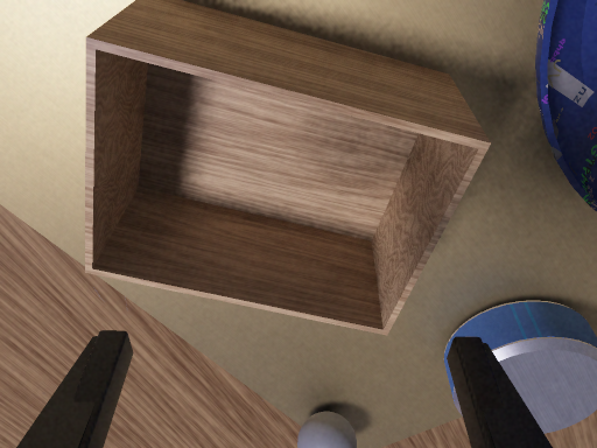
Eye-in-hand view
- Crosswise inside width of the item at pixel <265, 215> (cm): 8.6
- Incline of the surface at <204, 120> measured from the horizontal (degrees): 0
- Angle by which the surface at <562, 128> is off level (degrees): 43
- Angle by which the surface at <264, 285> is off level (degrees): 90
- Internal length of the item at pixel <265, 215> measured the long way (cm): 11.9
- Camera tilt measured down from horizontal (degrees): 54
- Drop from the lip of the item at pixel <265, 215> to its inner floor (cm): 6.0
